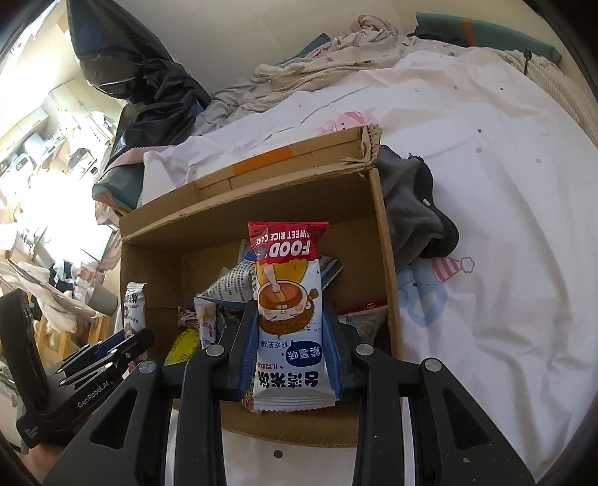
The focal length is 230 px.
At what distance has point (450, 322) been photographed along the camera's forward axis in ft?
0.587

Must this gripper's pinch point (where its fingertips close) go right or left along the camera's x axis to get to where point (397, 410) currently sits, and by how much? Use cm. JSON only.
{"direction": "right", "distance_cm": 2.8}

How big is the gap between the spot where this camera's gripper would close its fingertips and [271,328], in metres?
0.029

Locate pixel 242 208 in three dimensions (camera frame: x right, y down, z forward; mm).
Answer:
(-37, -32, 178)

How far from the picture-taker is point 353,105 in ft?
1.515

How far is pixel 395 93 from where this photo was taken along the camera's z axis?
0.399 metres

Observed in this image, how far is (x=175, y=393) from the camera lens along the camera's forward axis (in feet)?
0.206

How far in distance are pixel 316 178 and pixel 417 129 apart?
314mm

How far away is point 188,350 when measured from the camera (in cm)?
21.6

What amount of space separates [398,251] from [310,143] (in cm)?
18.5

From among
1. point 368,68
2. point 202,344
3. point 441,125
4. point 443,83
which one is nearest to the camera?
point 202,344

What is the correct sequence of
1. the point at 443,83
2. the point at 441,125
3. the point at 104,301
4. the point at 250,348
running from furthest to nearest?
the point at 104,301 → the point at 443,83 → the point at 441,125 → the point at 250,348

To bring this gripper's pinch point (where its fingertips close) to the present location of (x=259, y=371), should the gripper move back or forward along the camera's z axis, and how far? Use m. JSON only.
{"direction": "back", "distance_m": 0.028}

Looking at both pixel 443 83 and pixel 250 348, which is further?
pixel 443 83

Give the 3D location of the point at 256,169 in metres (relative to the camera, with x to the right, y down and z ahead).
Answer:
(-0.050, -0.120, 0.330)

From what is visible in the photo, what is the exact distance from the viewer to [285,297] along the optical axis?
4.09 inches

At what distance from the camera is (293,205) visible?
0.181m

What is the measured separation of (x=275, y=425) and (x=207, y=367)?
12.7cm

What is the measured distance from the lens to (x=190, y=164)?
0.531m

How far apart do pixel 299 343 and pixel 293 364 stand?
0.036ft

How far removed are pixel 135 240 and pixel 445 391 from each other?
295 mm

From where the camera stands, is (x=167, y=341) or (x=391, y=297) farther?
(x=167, y=341)

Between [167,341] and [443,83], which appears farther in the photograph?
[443,83]

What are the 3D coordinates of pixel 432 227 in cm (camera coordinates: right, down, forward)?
(13.7, -2.0, 19.0)

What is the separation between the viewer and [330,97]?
0.544 meters

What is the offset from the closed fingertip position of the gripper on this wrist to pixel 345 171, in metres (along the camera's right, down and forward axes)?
(0.033, -0.084, 0.004)

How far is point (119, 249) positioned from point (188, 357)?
233.8 cm
